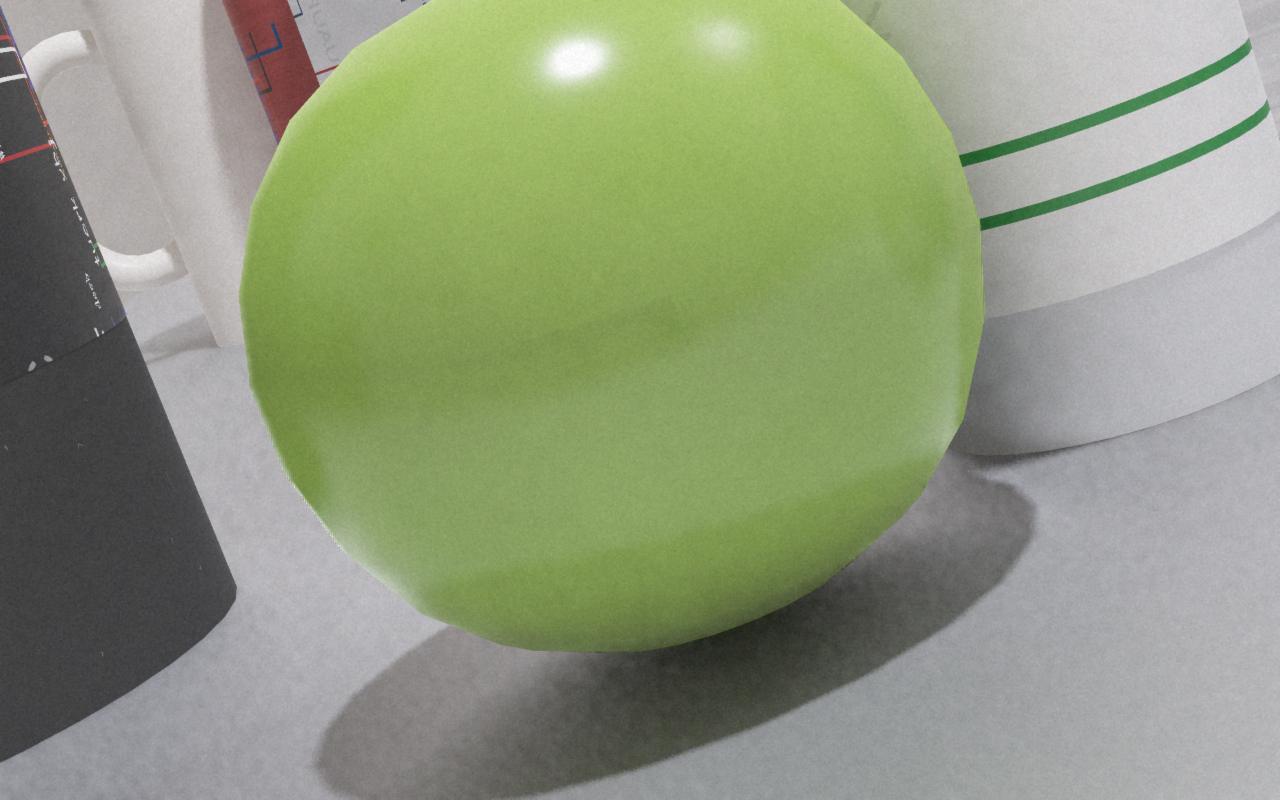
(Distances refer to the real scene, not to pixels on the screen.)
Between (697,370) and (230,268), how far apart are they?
0.425 metres

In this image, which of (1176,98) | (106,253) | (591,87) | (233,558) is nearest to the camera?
(591,87)

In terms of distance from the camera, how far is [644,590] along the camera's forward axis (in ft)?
0.599

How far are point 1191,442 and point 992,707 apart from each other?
0.056m

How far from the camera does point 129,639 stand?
26.2 centimetres

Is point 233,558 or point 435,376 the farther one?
point 233,558

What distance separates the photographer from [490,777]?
187mm

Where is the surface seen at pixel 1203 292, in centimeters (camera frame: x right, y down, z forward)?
(5.6, -1.1, 21.7)

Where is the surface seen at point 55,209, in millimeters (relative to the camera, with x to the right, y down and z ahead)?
(-73, -24, 270)

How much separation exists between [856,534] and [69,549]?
0.110 metres

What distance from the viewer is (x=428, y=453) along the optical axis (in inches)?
6.99

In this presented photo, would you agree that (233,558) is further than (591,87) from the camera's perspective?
Yes

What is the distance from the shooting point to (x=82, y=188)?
2.992 metres

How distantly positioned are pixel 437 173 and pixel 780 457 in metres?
0.036

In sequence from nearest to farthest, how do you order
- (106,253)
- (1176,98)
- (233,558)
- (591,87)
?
(591,87) → (1176,98) → (233,558) → (106,253)

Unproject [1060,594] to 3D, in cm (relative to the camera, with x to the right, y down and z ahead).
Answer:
(3.5, 1.6, 18.2)

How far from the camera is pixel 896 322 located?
18.1cm

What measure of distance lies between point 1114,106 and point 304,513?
16.0 centimetres

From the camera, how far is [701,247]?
17.2cm

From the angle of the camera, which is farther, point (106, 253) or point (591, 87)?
point (106, 253)

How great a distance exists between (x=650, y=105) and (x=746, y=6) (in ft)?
0.052

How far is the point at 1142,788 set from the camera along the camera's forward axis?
0.465ft

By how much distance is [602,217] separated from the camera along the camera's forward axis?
17.1 centimetres
